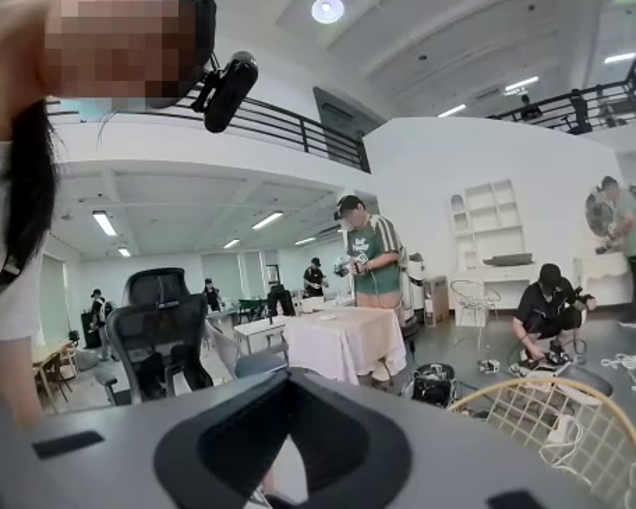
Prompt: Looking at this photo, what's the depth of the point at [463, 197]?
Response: The point at [463, 197] lies at roughly 2727 millimeters from the camera.

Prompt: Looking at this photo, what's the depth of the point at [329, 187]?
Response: The point at [329, 187] lies at roughly 3314 millimeters from the camera.

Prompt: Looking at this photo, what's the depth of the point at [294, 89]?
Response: The point at [294, 89] lies at roughly 3473 millimeters from the camera.

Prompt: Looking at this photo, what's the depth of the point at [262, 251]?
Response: The point at [262, 251] lies at roughly 5093 millimeters from the camera.

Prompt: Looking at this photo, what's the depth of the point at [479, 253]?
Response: The point at [479, 253] lies at roughly 2609 millimeters from the camera.

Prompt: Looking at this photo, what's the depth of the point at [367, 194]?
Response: The point at [367, 194] lies at roughly 3840 millimeters from the camera.

